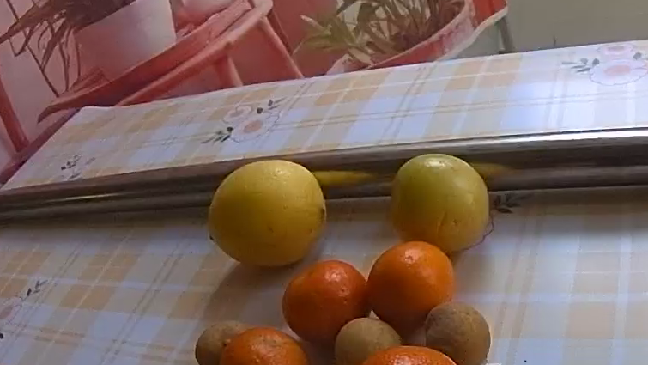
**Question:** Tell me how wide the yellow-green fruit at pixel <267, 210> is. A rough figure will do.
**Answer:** Approx. 59 millimeters

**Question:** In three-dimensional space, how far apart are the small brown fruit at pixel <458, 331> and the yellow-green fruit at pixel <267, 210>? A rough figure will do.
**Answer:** Approx. 117 millimeters

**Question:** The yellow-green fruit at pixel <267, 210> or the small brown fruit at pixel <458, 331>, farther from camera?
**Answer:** The yellow-green fruit

